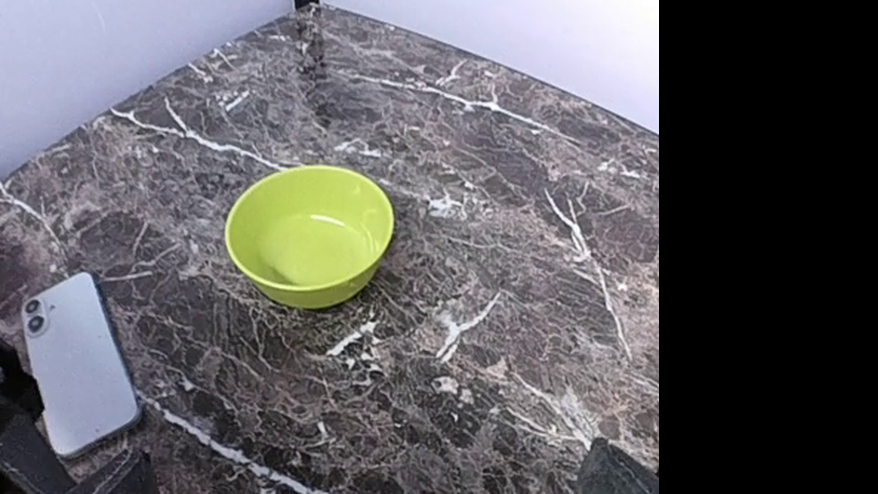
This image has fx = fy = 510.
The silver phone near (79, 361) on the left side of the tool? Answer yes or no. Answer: Yes.
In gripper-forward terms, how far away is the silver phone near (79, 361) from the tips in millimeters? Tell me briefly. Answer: About 176 millimetres.
